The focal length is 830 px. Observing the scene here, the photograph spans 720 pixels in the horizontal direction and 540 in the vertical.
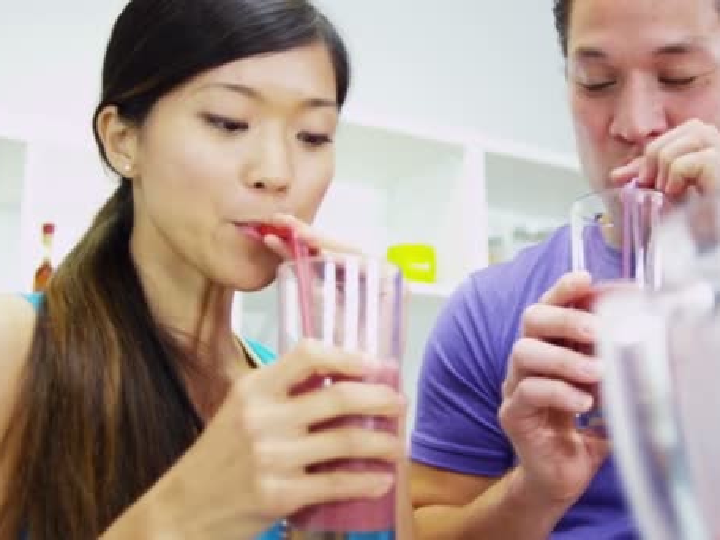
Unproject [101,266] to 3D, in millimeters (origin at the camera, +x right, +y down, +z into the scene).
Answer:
(-299, -5, 969)

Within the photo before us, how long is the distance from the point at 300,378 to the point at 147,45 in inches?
23.4

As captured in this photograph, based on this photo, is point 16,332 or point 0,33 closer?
point 16,332

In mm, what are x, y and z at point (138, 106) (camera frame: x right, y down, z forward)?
(-251, -185, 944)

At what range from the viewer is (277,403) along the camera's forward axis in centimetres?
48

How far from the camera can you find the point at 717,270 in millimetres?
257

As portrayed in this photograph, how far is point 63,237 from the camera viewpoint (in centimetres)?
170

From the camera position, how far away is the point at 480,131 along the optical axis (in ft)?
8.89

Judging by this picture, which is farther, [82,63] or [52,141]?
[82,63]

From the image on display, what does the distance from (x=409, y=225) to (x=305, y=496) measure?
1.82 metres

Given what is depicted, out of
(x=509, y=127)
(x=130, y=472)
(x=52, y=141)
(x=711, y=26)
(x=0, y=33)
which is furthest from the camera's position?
(x=509, y=127)

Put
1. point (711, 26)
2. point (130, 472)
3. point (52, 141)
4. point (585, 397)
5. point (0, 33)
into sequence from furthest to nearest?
point (0, 33)
point (52, 141)
point (711, 26)
point (130, 472)
point (585, 397)

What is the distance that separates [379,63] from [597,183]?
1552 mm

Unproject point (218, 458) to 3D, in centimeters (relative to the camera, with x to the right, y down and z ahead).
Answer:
(-8, 11, 50)

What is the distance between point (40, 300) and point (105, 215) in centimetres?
17

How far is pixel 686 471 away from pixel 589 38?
897 mm

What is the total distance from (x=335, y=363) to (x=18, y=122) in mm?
1360

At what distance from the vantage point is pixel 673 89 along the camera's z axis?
104 cm

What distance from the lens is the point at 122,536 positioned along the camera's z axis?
0.55 meters

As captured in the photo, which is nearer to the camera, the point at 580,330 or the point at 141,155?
the point at 580,330

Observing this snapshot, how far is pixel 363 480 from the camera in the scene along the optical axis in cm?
48

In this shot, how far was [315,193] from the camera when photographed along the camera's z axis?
93 cm

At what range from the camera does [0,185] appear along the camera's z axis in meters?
1.77
